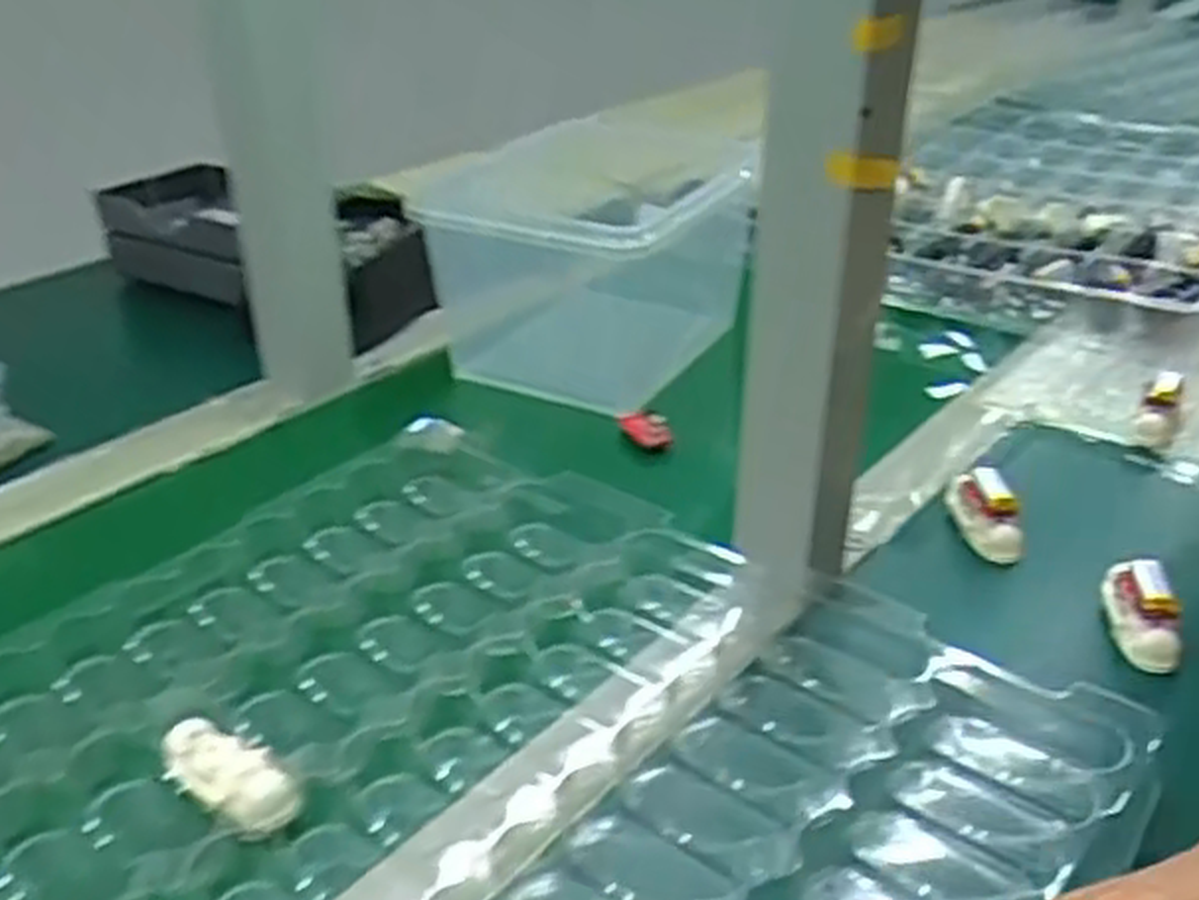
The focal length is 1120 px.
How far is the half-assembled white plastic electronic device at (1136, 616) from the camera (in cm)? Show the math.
Edges: (1130, 559), (1157, 674)
Physical size ≈ 5.2 cm
Size in pixels = √((1157 − 1130)² + (674 − 559)²) = 118 px
Distance from the camera = focal length × physical size / size in pixels = 1120 × 5.2 / 118 = 49.4 cm
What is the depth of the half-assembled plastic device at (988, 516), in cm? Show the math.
Edges: (965, 471), (1012, 565)
Physical size ≈ 5.2 cm
Size in pixels = √((1012 − 965)² + (565 − 471)²) = 105 px
Distance from the camera = focal length × physical size / size in pixels = 1120 × 5.2 / 105 = 55.5 cm
